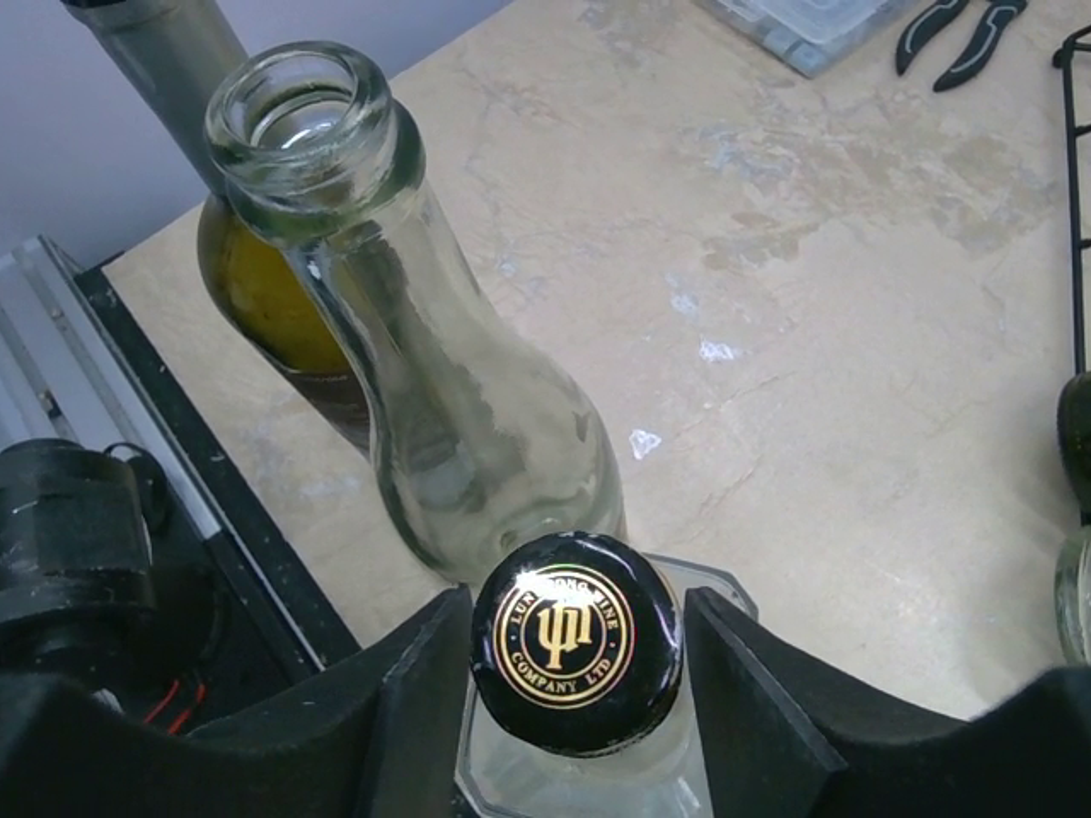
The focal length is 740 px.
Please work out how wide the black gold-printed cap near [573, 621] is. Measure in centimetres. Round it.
3
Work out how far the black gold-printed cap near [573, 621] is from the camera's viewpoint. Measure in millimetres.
94
